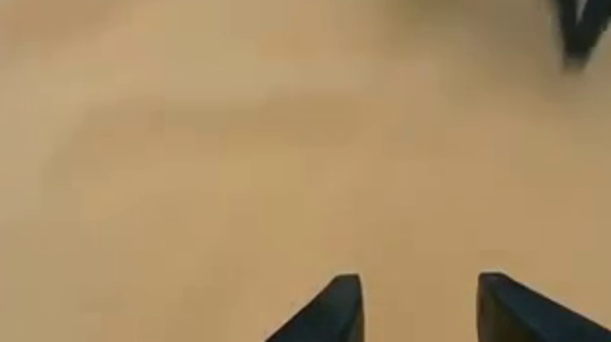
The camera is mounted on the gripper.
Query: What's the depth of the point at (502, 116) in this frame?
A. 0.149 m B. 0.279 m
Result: B
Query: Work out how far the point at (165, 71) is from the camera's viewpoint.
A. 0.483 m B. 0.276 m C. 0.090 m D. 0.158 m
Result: B
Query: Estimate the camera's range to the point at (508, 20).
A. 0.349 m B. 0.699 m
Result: A
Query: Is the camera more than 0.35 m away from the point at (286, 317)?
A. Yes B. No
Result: B
